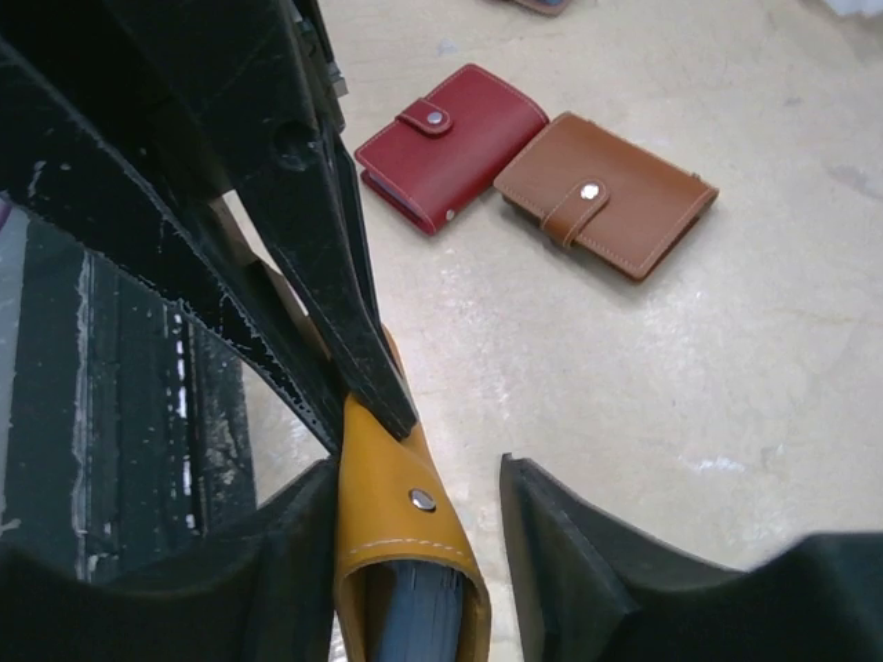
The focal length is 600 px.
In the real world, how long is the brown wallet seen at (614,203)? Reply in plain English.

Roughly 10.5 cm at its longest.

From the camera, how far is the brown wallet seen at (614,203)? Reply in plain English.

Around 33.4 cm.

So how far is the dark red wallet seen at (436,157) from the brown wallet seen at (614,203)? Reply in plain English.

approx 11.1 cm

